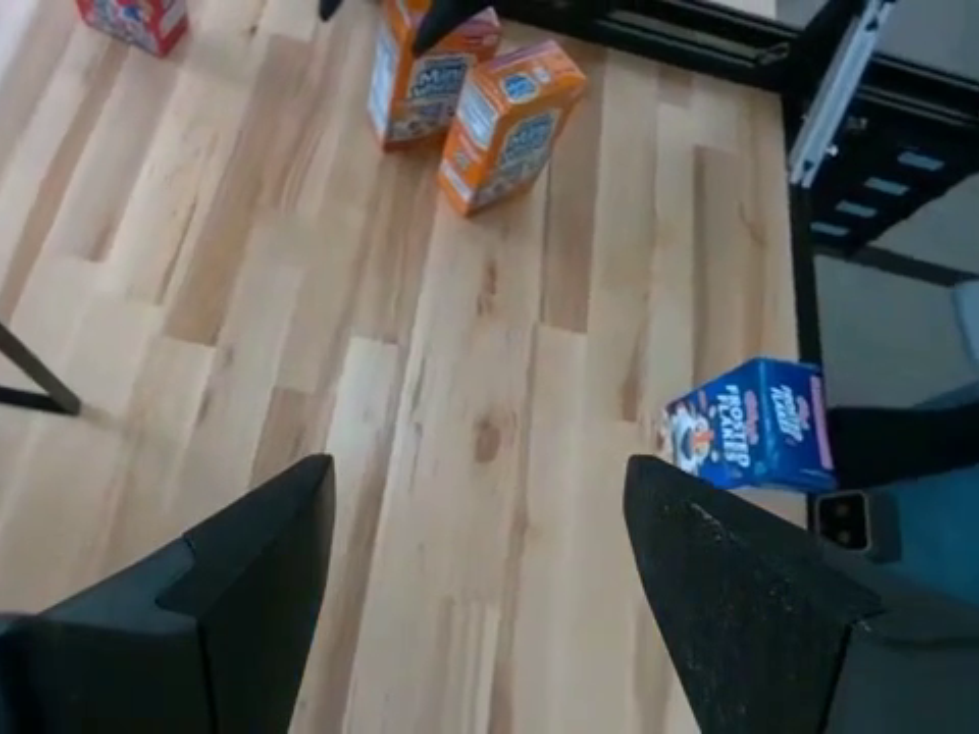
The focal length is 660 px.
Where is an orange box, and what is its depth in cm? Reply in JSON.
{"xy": [527, 88], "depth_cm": 42.7}
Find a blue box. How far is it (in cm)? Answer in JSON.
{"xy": [747, 421], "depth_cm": 38.9}
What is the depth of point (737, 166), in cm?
60.6
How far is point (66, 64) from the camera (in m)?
0.513
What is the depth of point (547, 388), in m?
0.493
